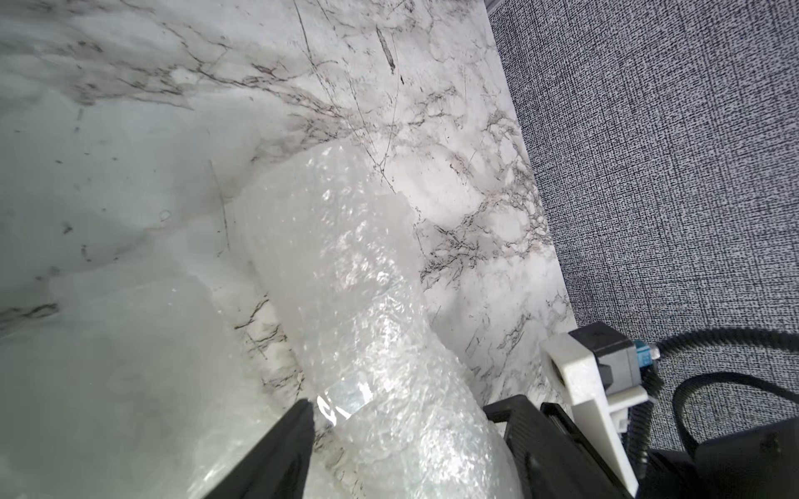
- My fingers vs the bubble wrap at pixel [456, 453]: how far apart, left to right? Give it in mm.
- Right by 26 mm.
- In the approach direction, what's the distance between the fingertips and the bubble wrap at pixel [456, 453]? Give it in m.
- 0.027 m.
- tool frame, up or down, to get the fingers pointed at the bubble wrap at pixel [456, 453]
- Down.
